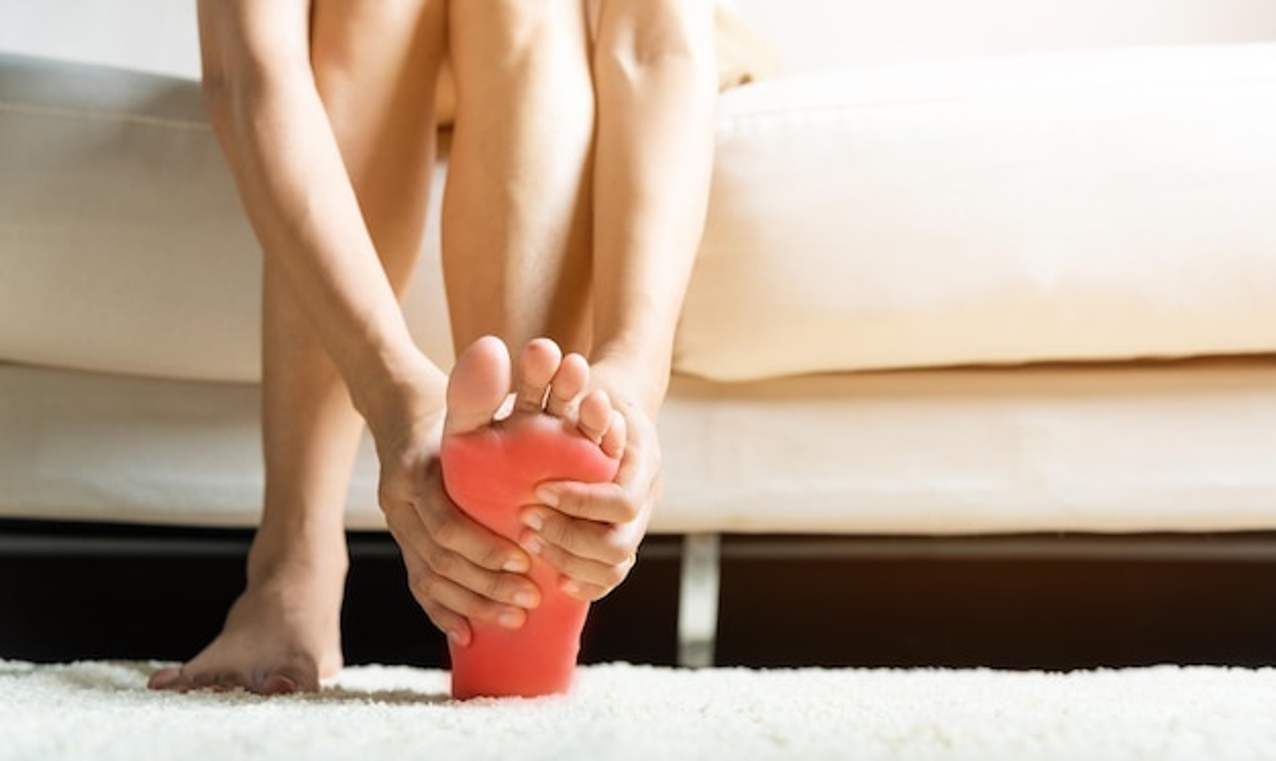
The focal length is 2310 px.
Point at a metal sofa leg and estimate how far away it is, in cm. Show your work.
Location: (698, 600)
Edges: (696, 668), (702, 535)
Apparent size = sqrt((702 - 696)^2 + (668 - 535)^2) = 133 px
Physical size: about 9.5 cm
Depth = focal length * physical size / apparent size = 2310 * 9.5 / 133 = 165.0 cm
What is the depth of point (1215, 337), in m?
1.565
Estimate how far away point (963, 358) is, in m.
1.587
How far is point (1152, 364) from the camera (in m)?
1.605
